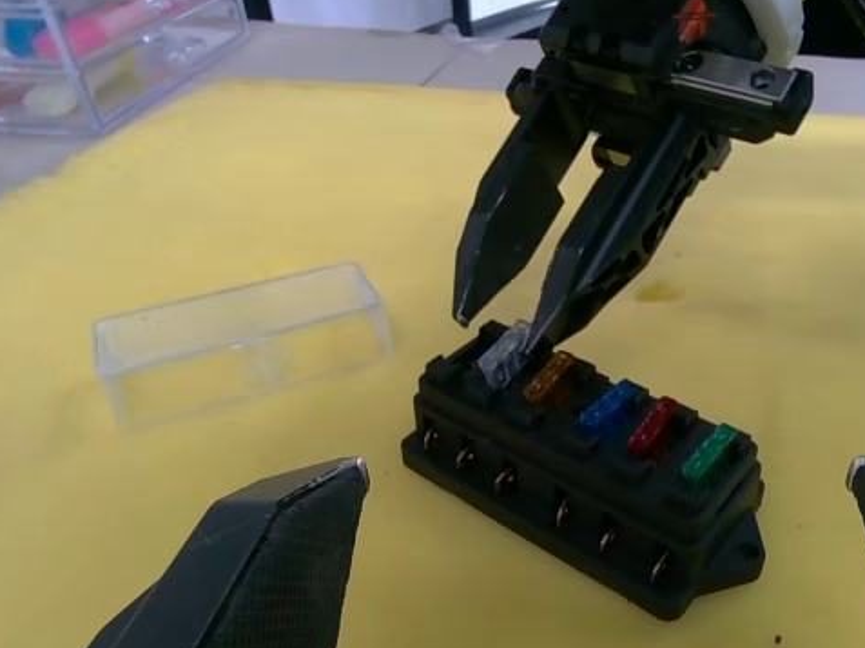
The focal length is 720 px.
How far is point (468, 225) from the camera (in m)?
0.195
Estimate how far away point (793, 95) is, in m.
0.169
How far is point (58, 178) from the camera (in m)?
0.391
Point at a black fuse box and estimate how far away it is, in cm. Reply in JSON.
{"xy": [662, 534], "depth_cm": 16.2}
